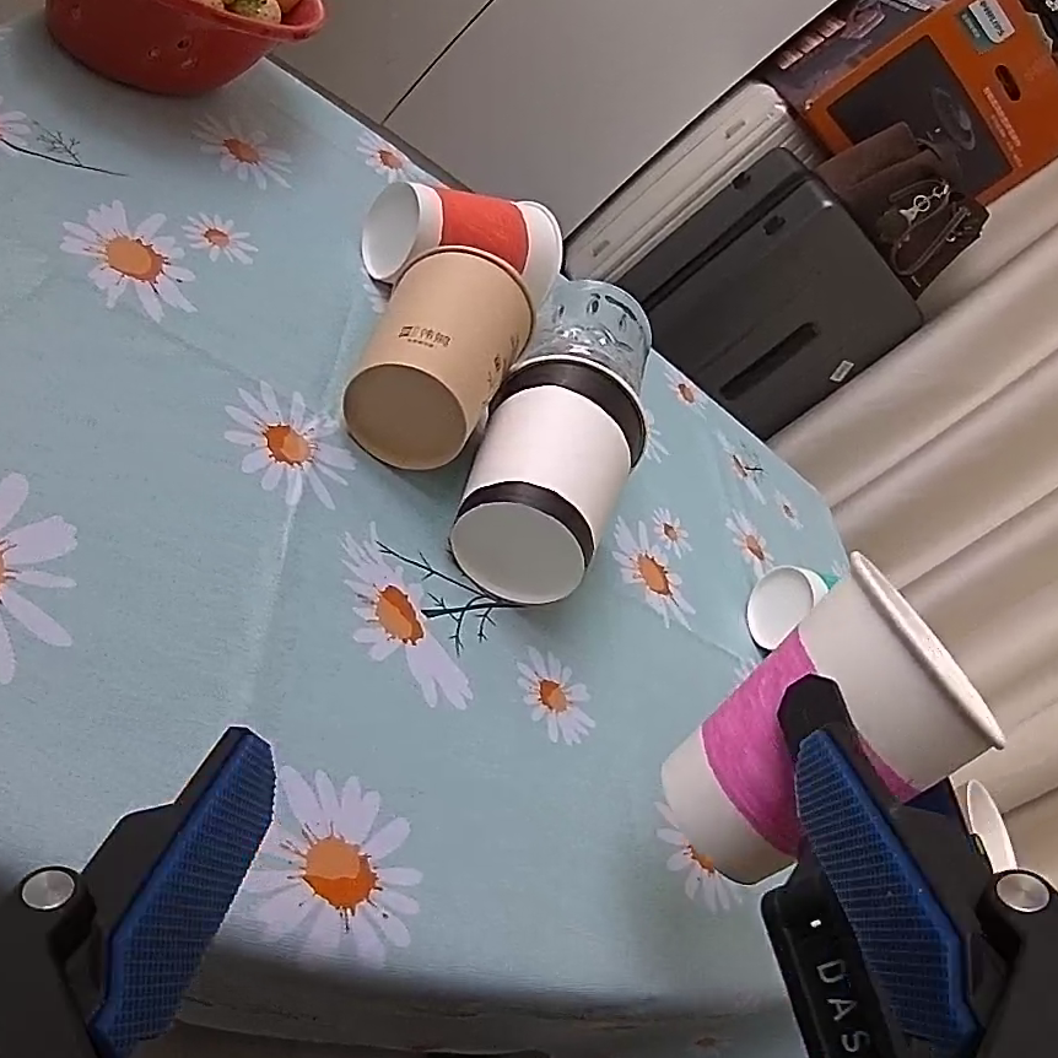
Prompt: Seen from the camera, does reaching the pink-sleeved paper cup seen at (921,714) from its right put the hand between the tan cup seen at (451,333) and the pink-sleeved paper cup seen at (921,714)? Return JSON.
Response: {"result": "no"}

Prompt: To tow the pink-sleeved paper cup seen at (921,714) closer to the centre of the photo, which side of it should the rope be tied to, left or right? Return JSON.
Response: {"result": "left"}

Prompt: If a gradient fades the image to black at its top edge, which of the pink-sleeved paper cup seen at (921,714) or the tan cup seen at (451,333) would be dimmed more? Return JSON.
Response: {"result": "the tan cup"}

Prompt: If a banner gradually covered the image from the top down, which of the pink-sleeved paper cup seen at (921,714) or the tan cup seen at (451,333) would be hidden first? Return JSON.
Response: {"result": "the tan cup"}

